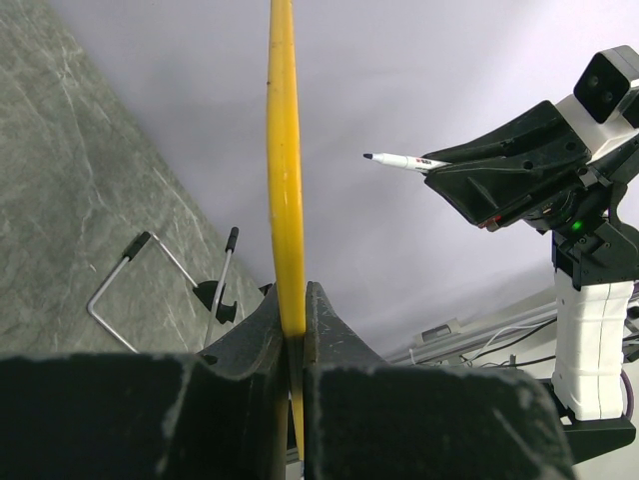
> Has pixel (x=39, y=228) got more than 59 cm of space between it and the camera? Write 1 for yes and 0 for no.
0
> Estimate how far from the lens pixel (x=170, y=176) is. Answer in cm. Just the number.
60.4
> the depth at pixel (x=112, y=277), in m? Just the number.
0.411
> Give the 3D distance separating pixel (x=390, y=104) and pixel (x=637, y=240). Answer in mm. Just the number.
371
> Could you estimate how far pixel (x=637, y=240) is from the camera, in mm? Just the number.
378
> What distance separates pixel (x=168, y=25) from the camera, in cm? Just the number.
53.9
